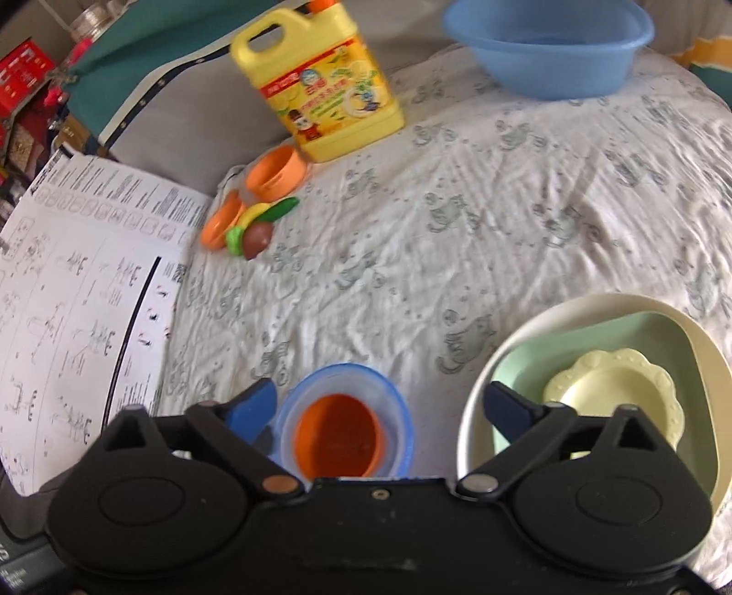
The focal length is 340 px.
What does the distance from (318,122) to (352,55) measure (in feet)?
0.34

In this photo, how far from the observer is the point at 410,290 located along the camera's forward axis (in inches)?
11.30

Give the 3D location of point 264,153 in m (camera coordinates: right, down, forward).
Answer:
(-0.211, -0.274, 0.558)

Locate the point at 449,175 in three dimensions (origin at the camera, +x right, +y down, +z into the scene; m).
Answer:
(0.072, -0.131, 0.331)

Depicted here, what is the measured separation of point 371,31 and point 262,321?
46.6 centimetres

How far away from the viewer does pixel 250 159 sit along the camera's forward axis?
2.007ft

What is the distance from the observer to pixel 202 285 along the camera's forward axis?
18.16 inches

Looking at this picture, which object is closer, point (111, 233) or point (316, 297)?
point (316, 297)

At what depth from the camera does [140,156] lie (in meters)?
0.59

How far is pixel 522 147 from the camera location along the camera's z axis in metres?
0.31

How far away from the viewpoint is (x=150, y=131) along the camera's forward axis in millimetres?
537

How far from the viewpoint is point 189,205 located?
64.4 cm

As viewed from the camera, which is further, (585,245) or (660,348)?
(585,245)

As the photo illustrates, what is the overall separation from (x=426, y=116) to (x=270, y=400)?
0.41 metres

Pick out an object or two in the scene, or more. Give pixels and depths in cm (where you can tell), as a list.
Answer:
- clear blue-rimmed bowl (347, 373)
- nested round cream plastic dish (594, 306): 19.1 cm
- small orange plastic bowl (336, 435): 21.8 cm

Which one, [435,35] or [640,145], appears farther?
[435,35]

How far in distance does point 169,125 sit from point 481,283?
0.68 m

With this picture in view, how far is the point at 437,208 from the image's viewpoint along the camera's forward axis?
0.32 metres
